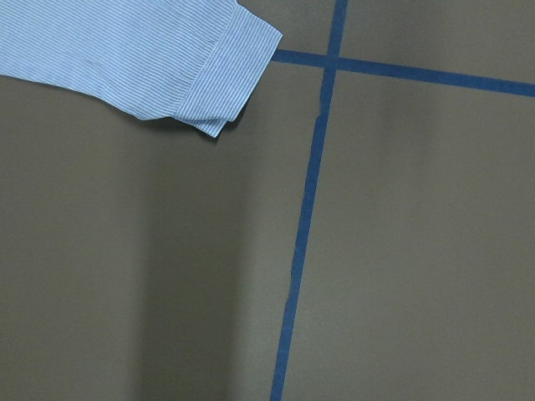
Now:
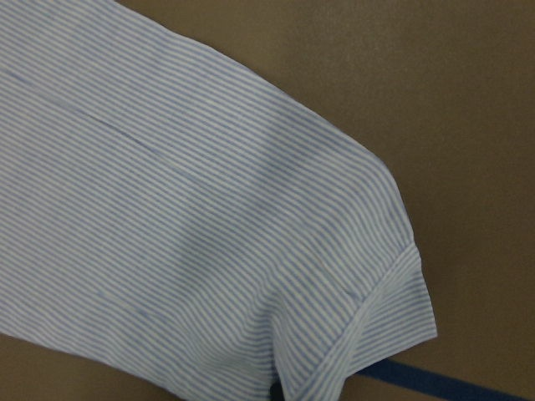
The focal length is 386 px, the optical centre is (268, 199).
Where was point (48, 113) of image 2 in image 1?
out of view
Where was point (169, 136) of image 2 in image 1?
out of view
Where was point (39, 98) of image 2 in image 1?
out of view
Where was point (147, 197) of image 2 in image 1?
out of view
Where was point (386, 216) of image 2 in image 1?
out of view
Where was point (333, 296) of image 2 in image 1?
out of view
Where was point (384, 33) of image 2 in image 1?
out of view
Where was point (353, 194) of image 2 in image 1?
out of view
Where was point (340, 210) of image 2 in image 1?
out of view
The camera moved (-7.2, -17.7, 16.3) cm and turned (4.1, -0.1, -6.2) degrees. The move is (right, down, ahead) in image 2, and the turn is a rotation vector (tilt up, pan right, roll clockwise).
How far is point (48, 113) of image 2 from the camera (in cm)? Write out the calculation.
Same point in image 1: out of view, so can't triangulate
Depth ≈ 17.2 cm
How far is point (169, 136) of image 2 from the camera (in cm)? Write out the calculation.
Same point in image 1: out of view, so can't triangulate
Depth ≈ 16.8 cm
